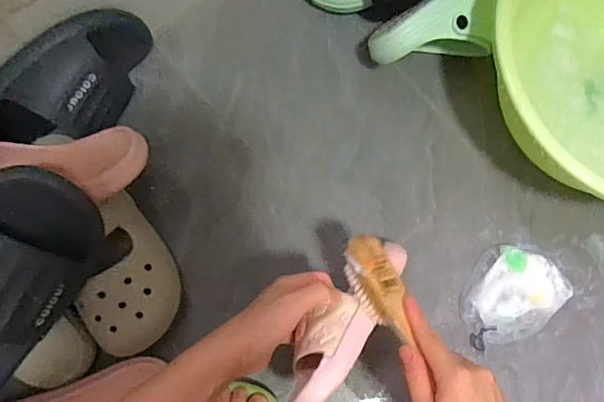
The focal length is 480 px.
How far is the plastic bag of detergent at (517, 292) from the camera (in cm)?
59.0
